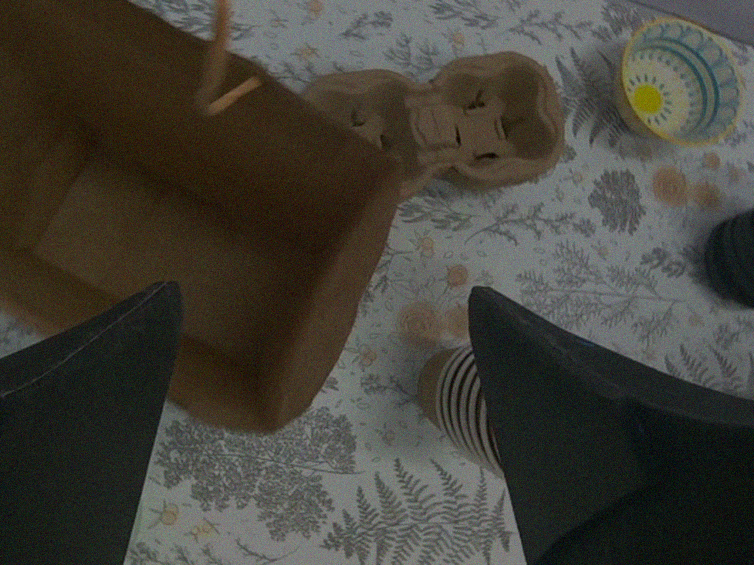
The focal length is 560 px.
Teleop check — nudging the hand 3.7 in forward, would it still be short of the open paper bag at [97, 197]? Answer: Yes
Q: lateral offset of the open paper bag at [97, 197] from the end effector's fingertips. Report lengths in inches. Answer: 7.3 in left
